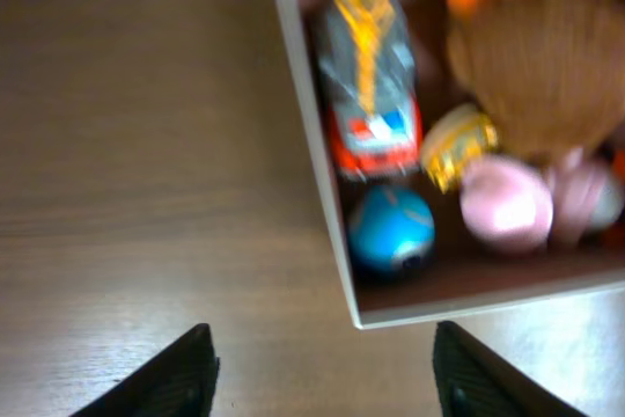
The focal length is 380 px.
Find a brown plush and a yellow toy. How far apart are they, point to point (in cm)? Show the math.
Brown plush: pixel (552, 57), depth ≈ 18.6 cm
Yellow toy: pixel (462, 137), depth ≈ 23.4 cm
Difference in the image plane ≈ 4.2 cm
Depth difference = 23.4 - 18.6 = 4.8 cm
Straight-line distance = sqrt(difference in the image plane^2 + depth difference^2) = sqrt(4.2^2 + 4.8^2) = 6.4 cm
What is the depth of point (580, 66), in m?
0.18
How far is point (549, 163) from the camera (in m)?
0.24
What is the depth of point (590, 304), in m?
0.30
